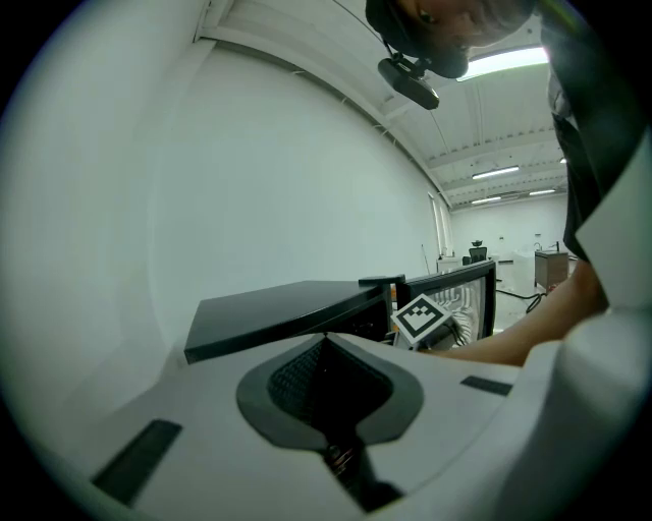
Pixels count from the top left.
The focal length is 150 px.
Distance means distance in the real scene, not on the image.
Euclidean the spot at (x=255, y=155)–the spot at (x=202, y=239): 0.502 m
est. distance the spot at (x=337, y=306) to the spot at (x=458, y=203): 6.039 m
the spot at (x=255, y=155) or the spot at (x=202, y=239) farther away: the spot at (x=255, y=155)
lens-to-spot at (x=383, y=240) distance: 1.371 m
